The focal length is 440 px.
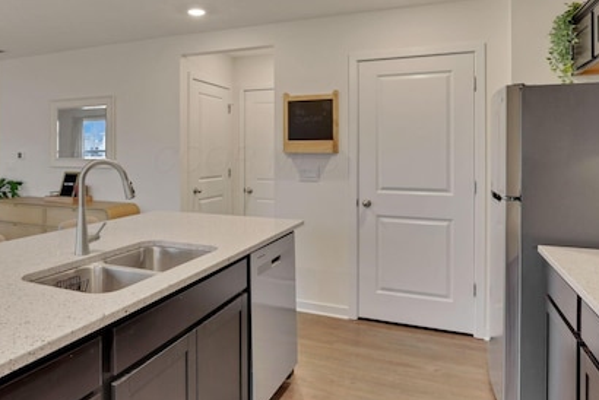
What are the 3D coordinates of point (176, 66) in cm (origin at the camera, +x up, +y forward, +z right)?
(130, 410, -120)

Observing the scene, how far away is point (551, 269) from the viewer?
2152 millimetres

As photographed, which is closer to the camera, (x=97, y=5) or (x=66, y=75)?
(x=97, y=5)

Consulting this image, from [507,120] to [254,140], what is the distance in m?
3.24

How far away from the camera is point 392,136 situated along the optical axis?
3.55 meters

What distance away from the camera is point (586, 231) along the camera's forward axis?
2.20m

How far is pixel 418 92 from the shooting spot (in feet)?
11.4

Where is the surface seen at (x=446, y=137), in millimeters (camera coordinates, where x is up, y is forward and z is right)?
(476, 3443, 1074)

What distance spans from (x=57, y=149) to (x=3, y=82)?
47.6 inches

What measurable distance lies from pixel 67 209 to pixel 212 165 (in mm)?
1512

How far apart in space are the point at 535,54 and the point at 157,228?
269cm

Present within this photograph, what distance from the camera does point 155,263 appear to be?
214 cm

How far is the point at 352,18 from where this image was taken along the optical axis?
11.6ft

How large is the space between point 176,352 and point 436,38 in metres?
2.93

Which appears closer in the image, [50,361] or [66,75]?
[50,361]

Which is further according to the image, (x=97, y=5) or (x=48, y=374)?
(x=97, y=5)

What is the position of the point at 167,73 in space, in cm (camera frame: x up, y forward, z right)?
(124, 414, -130)

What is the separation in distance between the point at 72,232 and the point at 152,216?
727mm

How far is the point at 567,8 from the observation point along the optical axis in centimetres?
295

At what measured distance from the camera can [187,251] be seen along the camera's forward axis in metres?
2.09

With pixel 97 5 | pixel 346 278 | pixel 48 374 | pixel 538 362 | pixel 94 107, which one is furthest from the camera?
pixel 94 107

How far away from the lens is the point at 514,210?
2275 millimetres

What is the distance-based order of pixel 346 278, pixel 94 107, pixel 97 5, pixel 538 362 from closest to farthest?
pixel 538 362, pixel 97 5, pixel 346 278, pixel 94 107
